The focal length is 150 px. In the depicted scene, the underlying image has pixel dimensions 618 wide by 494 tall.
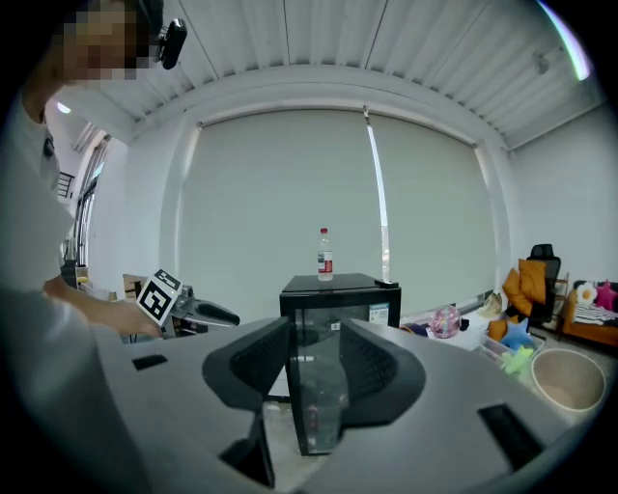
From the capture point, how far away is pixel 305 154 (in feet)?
3.551

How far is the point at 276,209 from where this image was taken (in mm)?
1066

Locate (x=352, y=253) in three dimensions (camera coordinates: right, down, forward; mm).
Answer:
(304, 44, 1067)

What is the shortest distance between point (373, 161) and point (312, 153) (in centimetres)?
52.3

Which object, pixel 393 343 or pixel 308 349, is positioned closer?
pixel 393 343

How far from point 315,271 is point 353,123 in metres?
1.393

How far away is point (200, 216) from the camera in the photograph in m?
1.055

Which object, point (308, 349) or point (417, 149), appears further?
point (417, 149)

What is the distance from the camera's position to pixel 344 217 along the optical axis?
1073 mm

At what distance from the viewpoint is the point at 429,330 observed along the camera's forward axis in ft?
3.201

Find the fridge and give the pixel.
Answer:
[334, 282]

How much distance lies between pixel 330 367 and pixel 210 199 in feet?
4.621

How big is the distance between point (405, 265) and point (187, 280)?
6.095ft

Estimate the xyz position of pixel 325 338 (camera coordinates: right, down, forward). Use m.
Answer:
(0.043, 0.291, 0.420)

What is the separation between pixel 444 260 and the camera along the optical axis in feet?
3.524

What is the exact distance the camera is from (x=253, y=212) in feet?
3.488

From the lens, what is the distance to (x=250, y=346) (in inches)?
2.66

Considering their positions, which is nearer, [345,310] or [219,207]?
[345,310]
